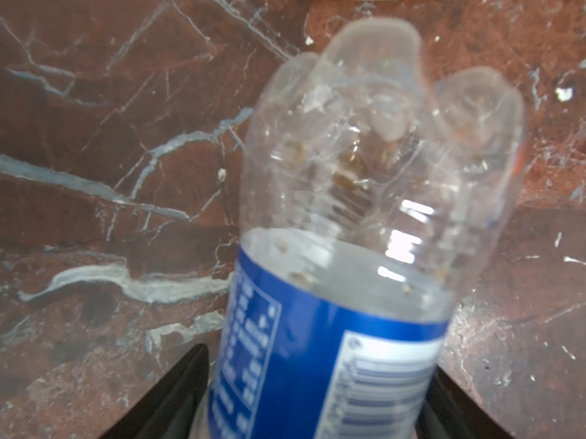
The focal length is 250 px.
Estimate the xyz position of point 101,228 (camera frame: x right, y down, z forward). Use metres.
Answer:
(-0.077, 0.003, 0.103)

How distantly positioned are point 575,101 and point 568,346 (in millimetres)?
96

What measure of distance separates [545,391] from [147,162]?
0.193 meters

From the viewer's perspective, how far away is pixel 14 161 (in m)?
0.102

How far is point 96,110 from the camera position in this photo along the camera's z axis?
0.098 metres

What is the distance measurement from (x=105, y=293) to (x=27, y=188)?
0.049 m

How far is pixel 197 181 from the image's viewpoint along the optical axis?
0.100 meters

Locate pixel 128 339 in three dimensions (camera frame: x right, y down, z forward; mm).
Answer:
(-69, 48, 108)

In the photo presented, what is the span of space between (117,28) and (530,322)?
199 millimetres

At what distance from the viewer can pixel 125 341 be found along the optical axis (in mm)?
108

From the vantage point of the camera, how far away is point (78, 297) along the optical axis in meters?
0.107

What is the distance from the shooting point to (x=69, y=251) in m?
0.105

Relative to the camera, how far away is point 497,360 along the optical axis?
0.103m

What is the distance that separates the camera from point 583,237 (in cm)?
9.6

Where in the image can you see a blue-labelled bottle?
[334, 323]
